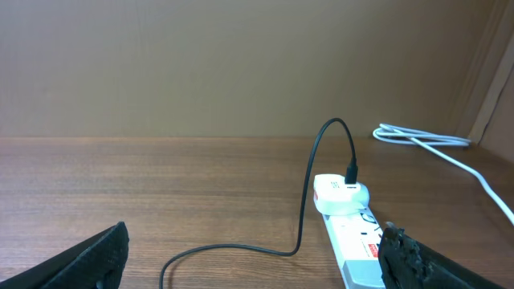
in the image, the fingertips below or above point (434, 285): above
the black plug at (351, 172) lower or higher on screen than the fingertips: higher
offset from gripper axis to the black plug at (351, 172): right by 130mm, down by 110mm
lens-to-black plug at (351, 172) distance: 353mm
